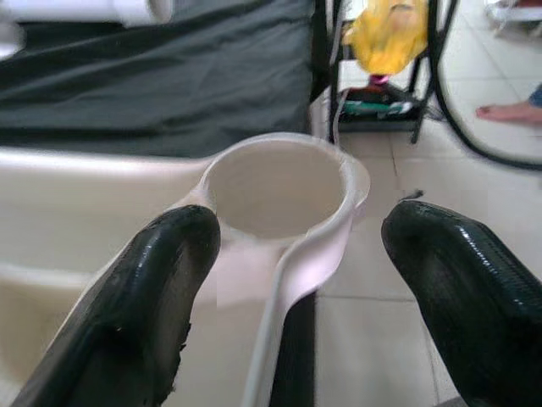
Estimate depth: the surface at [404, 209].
About 9.3 cm.
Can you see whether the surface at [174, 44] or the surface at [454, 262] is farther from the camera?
The surface at [174, 44].
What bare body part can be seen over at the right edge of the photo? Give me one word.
Foot
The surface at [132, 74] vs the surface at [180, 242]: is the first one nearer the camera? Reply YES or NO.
NO.
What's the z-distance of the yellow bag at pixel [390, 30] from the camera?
About 87.8 cm.
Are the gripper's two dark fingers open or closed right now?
The gripper is open, with a wide gap between its fingers.
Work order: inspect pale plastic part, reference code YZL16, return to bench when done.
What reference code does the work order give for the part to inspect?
Reference code YZL16
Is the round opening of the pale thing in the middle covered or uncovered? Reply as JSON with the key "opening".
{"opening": "uncovered"}
